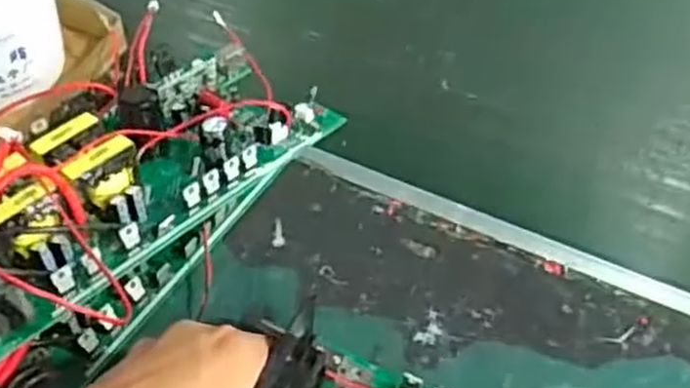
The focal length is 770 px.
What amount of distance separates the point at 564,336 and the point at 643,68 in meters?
1.269

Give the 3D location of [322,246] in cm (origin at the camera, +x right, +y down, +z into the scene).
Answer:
(-1.5, 3.3, 49.6)

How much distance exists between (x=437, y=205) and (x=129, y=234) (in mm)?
216

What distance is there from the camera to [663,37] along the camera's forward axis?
5.087 feet

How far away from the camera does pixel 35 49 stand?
1.729 ft

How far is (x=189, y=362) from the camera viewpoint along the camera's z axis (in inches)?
13.14

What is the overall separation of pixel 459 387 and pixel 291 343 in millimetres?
107

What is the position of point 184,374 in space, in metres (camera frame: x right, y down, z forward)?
(-0.068, 0.077, 0.327)

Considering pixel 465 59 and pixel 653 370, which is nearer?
pixel 653 370

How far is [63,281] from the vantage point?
37.6cm

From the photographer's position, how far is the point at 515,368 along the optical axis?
45.7 centimetres

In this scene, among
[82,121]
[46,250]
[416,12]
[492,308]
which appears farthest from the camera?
[416,12]

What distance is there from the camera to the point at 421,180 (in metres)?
0.948

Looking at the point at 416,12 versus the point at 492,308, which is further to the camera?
the point at 416,12

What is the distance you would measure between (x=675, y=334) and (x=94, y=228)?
343 mm

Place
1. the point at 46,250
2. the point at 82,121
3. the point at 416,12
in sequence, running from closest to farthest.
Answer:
the point at 46,250, the point at 82,121, the point at 416,12

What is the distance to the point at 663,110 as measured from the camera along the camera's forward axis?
5.509ft

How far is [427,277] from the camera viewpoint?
48.9cm

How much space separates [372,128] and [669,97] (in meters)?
0.955

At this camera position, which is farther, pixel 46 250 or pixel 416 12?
pixel 416 12

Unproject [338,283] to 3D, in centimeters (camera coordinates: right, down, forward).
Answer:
(-0.5, 5.5, 48.0)

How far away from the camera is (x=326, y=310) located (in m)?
0.465
